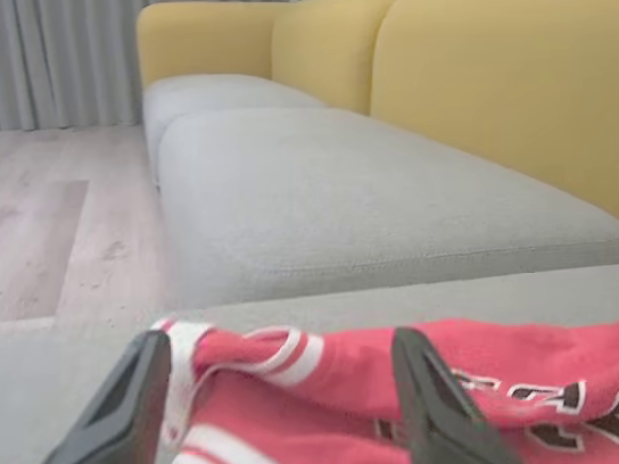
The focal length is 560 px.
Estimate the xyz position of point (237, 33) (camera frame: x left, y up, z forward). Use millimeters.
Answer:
(341, 917, 2708)

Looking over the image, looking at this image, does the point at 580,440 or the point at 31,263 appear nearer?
the point at 580,440

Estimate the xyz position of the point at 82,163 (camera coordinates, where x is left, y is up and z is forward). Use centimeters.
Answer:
(101.9, 30.8, 249.9)

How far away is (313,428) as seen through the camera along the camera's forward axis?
0.215 metres

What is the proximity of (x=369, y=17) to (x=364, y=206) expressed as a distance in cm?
114.5

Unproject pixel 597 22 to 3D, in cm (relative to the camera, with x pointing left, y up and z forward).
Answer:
(-42.0, 30.4, 87.0)

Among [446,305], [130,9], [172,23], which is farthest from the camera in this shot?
[130,9]

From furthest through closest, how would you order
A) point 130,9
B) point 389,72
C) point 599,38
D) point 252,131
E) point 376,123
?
point 130,9 → point 389,72 → point 376,123 → point 252,131 → point 599,38

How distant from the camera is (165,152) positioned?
1.297 metres

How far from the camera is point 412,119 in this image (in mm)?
1433

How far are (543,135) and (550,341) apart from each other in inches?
29.17

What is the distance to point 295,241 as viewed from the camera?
62.1 centimetres

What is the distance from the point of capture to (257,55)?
2743 mm

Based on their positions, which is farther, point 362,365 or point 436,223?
point 436,223

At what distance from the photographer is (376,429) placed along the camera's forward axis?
0.722 feet

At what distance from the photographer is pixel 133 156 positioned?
2651 mm

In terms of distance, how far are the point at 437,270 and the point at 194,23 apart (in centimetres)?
238.1

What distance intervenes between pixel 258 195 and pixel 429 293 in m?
0.371

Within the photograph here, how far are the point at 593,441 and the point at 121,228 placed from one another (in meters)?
1.618

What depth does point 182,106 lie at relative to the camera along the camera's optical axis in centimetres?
170.9

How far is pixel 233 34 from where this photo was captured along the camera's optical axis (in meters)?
2.705

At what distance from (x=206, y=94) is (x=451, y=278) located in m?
1.440
